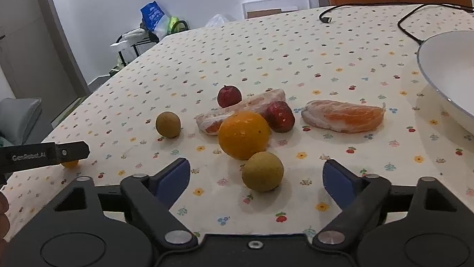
Vertical direction in the photo, the bowl @ (458, 86) to the brown-green fruit @ (262, 171): down.
The horizontal direction the dark red fruit @ (281, 116) must move in the image to reach the bowl @ (458, 86) is right.
Which way the bowl @ (458, 86) moves to reach the brown-green fruit @ (262, 171), left or right in the image: left.
The way the dark red fruit @ (281, 116) must go, vertically in the frame, to land at the brown-green fruit @ (262, 171) is down.
